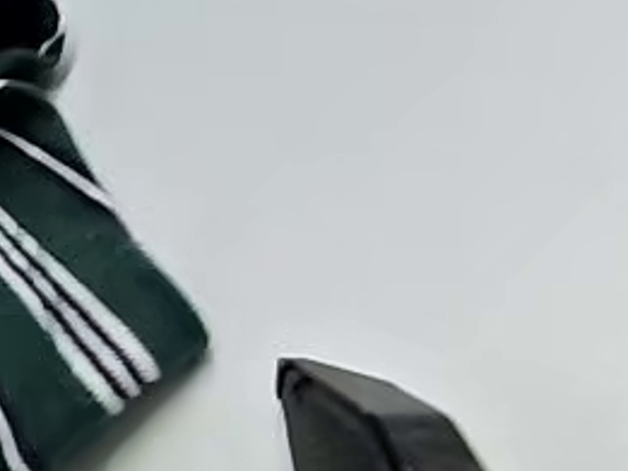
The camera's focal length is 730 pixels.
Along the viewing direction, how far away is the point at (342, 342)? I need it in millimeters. 113 mm
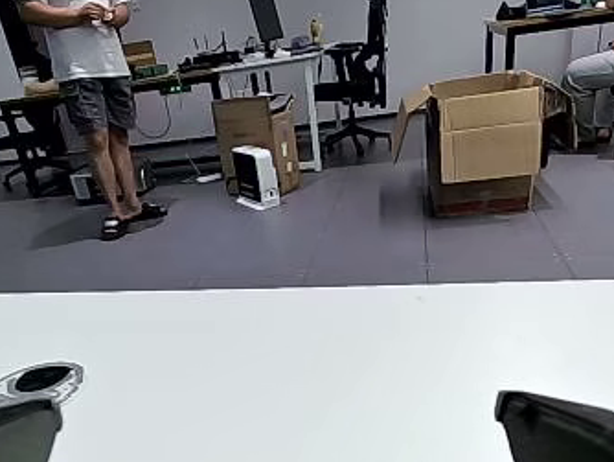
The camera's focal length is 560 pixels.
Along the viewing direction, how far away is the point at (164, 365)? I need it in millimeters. 307 mm
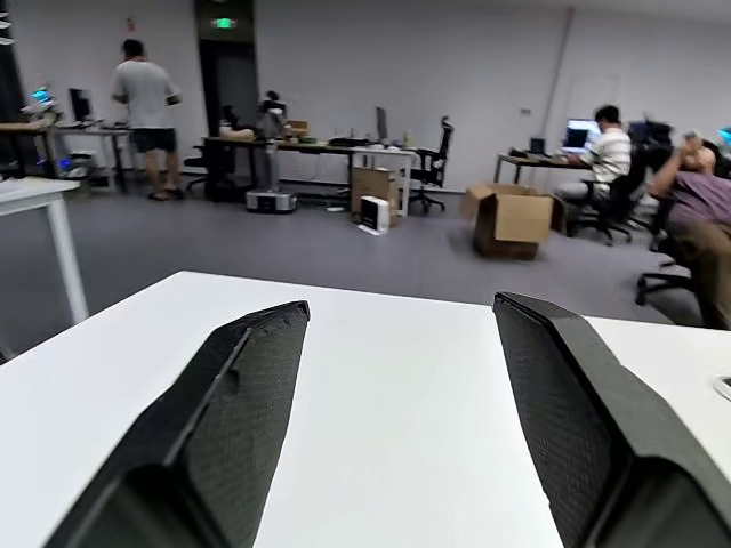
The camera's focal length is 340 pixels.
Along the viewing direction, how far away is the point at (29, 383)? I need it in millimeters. 323 mm
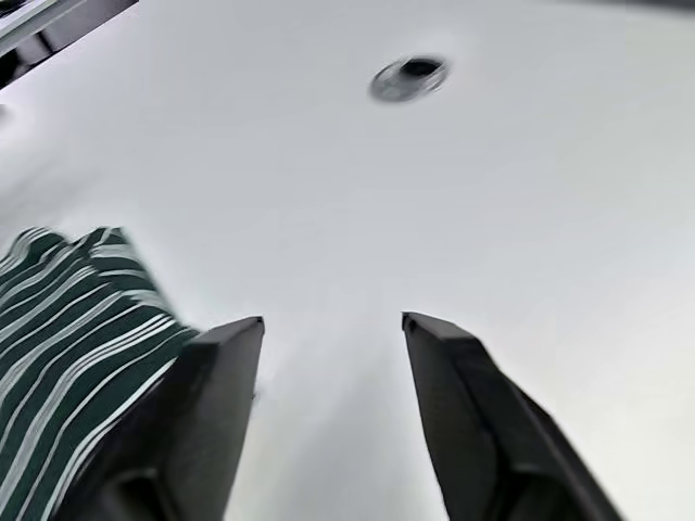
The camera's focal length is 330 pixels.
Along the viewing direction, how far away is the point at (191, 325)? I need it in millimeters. 194 mm
